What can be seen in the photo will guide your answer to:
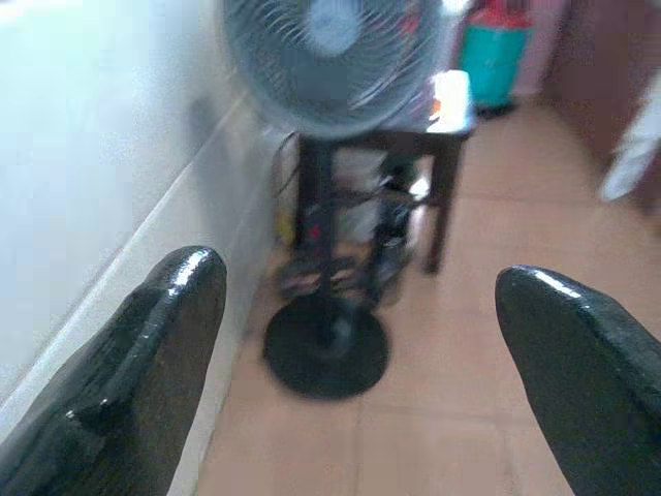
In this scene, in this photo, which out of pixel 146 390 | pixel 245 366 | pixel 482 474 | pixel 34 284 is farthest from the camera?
pixel 245 366

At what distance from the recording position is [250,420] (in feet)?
2.772

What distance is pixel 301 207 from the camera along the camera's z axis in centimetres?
110.1

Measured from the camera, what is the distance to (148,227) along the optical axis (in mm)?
522

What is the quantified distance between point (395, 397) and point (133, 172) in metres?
0.669

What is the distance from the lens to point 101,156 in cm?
42.7

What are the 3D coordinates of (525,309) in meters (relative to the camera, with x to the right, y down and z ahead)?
(0.041, 0.014, 0.092)

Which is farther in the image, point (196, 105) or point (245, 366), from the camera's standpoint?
point (245, 366)

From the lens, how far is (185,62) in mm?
598

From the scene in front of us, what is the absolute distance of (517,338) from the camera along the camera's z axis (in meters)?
0.093

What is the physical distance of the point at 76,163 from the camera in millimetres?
392

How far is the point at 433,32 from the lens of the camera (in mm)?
480

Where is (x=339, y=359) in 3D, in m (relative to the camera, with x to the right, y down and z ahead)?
(0.009, 0.251, 0.917)

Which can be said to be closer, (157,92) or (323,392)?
(157,92)

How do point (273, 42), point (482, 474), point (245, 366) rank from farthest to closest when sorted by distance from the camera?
point (245, 366) > point (482, 474) > point (273, 42)

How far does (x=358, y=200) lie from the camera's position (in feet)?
3.560

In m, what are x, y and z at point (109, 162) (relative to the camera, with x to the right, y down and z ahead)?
(-0.236, -0.085, 0.441)

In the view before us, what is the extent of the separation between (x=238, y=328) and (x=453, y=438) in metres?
0.501

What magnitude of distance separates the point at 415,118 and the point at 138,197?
1.981ft

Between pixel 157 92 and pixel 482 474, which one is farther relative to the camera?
pixel 482 474

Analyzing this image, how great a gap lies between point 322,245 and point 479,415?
47.8cm

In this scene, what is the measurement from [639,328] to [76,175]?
44.2cm

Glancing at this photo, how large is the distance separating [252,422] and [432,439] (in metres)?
0.359
